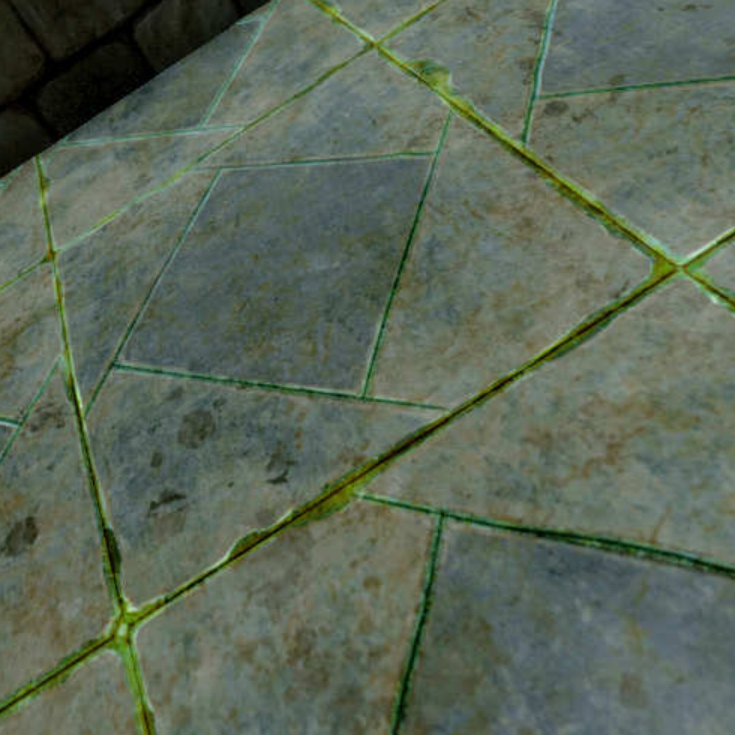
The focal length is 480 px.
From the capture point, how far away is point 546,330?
2.96ft

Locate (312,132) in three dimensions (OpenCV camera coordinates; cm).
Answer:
(-16, -67, 144)

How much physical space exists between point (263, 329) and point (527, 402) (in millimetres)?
587

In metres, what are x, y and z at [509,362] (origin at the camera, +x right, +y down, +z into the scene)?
(0.25, 0.00, 0.89)

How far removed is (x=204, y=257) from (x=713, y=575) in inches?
48.5

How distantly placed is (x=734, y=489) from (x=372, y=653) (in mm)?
566

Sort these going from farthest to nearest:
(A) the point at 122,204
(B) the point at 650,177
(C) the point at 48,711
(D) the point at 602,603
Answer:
(A) the point at 122,204 → (B) the point at 650,177 → (C) the point at 48,711 → (D) the point at 602,603

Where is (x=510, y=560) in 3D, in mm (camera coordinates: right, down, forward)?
(213, 292, 710)

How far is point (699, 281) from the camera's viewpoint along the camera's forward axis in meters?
0.88

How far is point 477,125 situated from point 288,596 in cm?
116

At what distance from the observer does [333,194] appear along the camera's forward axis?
1269mm

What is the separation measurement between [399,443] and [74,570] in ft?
2.25

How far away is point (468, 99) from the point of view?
1319 millimetres

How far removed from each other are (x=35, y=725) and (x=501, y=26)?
195 cm

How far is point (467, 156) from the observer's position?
121 centimetres

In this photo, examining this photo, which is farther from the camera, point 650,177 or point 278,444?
point 650,177

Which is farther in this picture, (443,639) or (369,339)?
(369,339)

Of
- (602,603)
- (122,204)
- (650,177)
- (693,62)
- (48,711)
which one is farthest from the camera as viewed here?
(122,204)

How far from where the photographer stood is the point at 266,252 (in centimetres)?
122

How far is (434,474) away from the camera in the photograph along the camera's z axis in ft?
2.66

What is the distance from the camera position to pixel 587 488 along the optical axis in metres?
0.74

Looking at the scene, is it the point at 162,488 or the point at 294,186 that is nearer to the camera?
the point at 162,488

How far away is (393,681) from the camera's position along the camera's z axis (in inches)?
26.0
